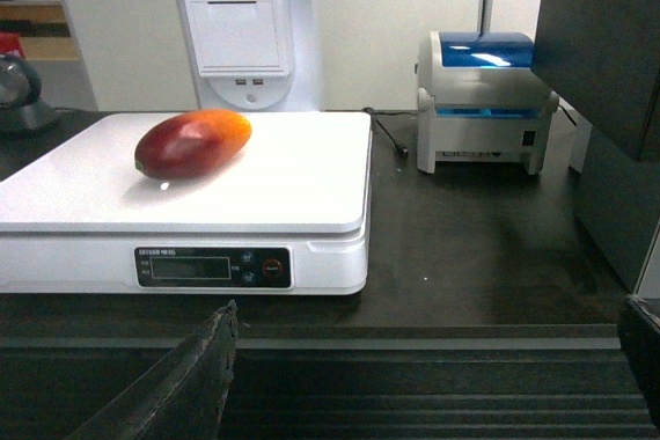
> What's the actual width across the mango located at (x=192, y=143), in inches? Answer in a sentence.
To grasp the mango located at (x=192, y=143), the gripper must open about 2.5 in.
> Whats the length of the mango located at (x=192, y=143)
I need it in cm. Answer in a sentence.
Judging from the image, the mango located at (x=192, y=143) is about 11.1 cm long.
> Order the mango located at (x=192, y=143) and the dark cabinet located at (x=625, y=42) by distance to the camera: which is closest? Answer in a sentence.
Looking at the mango located at (x=192, y=143) and the dark cabinet located at (x=625, y=42), the camera sits closer to the dark cabinet.
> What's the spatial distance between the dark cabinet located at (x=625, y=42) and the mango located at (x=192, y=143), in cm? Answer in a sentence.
As the crow flies, the dark cabinet located at (x=625, y=42) to the mango located at (x=192, y=143) is 35.7 cm.
